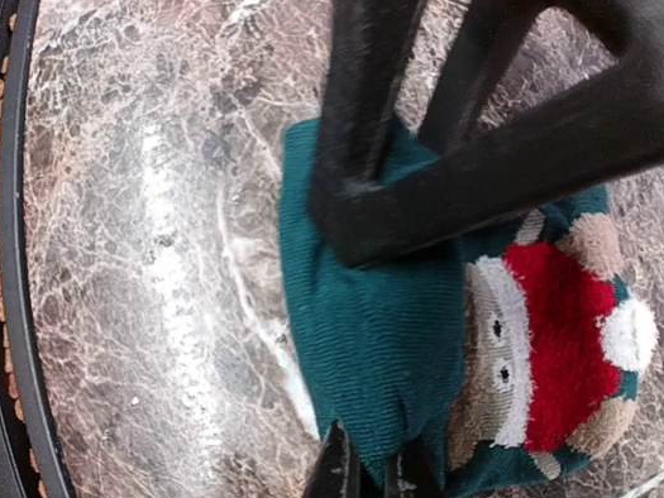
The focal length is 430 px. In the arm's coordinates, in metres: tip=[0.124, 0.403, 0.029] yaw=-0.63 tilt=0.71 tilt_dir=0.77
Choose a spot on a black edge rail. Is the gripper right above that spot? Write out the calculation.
Black edge rail: at (13, 230)
Going straight down, the gripper lands at: (358, 415)
Offset right in the image ≈ -0.099 m
Offset up in the image ≈ 0.046 m
Image right, in the arm's axes = (cos(yaw), sin(yaw)) = (cos(-0.63), sin(-0.63)) = (0.808, -0.589)
Image up, in the arm's axes = (-sin(yaw), cos(yaw)) = (0.589, 0.808)
Move = offset right × image right + offset up × image up = -0.099 × (0.808, -0.589) + 0.046 × (0.589, 0.808) = (-0.053, 0.095) m
New position = tip + move = (0.124, 0.403) + (-0.053, 0.095) = (0.071, 0.498) m
Distance to move = √((-0.053)² + 0.095²) = 0.109 m
Lined up (within 0.02 m)? 0.109 ≥ 0.02, so no
